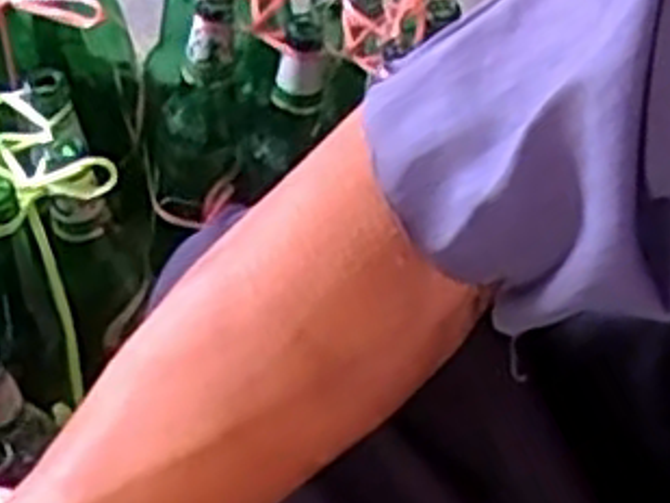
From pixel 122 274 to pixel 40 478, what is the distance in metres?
0.462

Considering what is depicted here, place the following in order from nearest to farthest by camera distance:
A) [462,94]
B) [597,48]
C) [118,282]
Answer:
[597,48], [462,94], [118,282]

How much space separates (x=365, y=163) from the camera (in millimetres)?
353

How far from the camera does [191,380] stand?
1.143 feet

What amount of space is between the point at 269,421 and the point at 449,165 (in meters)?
0.090

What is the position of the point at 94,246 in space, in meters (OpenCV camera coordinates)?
(-0.155, -0.003, 0.785)

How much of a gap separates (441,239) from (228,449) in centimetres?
8.6

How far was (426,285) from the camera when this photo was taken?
0.356 m

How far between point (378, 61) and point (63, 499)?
0.522 metres

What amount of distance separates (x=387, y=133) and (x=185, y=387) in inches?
3.66

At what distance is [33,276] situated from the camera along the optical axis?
75.0 cm

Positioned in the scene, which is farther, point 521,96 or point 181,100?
point 181,100

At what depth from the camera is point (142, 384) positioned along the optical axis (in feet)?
1.169

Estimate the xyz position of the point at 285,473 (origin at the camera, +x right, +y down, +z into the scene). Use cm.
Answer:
(-1.5, 6.7, 36.7)

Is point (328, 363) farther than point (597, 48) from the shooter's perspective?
Yes

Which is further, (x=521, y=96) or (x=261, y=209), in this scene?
(x=261, y=209)

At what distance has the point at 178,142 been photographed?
2.883 ft

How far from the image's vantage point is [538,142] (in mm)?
321

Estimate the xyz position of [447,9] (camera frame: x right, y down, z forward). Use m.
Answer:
(0.079, -0.170, 0.857)

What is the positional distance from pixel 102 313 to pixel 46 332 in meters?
0.062

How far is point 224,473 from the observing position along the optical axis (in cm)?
35.4

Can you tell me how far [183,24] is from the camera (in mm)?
939

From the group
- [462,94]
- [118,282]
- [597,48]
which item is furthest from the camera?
[118,282]
